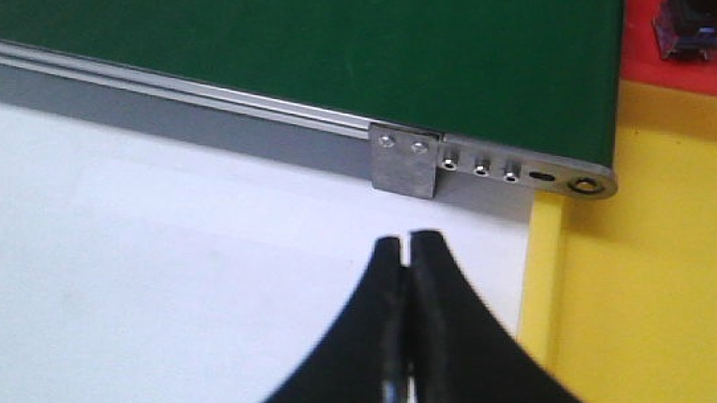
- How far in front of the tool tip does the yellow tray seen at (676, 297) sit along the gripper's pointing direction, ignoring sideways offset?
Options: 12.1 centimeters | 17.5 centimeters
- 17.5 centimeters
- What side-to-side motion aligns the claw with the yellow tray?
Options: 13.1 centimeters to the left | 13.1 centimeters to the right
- 13.1 centimeters to the right
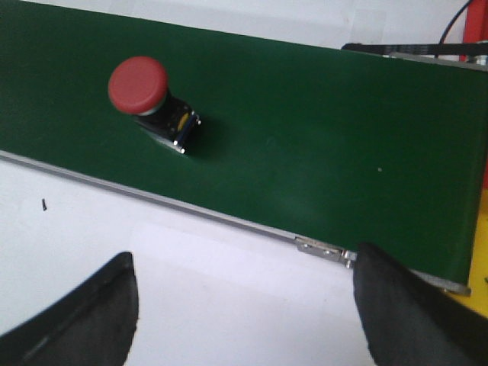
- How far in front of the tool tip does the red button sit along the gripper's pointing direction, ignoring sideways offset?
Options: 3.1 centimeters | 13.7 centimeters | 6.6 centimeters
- 13.7 centimeters
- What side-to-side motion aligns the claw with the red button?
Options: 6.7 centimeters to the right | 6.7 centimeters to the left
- 6.7 centimeters to the left
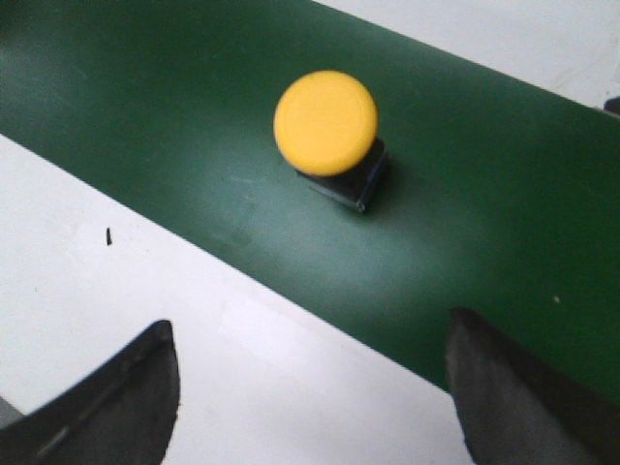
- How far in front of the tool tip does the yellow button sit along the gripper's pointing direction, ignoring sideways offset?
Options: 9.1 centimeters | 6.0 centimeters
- 6.0 centimeters
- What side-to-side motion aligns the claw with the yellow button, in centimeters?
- 0.3 centimeters to the right
